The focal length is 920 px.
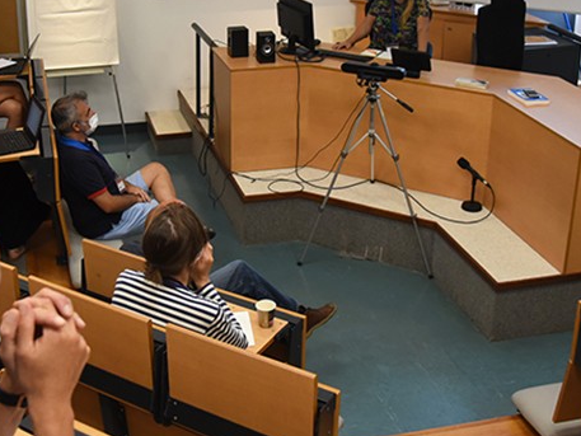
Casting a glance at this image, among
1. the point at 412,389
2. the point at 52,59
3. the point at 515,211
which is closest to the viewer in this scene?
the point at 412,389

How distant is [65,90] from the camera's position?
292 inches

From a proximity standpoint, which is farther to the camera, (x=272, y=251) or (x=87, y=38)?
(x=87, y=38)

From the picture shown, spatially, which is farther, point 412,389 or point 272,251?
point 272,251

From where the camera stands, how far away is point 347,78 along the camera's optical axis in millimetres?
5720

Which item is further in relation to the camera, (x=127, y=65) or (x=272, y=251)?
(x=127, y=65)

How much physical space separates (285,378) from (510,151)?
2.98 m

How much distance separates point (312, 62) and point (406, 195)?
3.99 feet

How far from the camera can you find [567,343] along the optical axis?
4.73m

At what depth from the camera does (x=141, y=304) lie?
10.1ft

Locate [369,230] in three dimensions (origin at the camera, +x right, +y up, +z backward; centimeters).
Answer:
(46, -7, -550)

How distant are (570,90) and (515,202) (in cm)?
76

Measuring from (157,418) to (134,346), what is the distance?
9.5 inches

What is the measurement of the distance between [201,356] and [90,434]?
681 millimetres

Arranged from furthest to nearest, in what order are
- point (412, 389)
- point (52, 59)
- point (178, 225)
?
1. point (52, 59)
2. point (412, 389)
3. point (178, 225)

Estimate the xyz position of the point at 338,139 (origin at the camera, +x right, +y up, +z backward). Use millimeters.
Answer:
(305, 500, -5877)

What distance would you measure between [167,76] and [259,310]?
15.6 feet

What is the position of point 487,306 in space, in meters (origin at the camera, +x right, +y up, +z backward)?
(0.99, -0.45, -4.74)

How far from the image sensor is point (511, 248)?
4.96 meters

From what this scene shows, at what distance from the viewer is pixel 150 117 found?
7534mm

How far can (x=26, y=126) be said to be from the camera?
4.88 metres

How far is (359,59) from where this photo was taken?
5792mm

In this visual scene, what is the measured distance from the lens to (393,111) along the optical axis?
568 cm
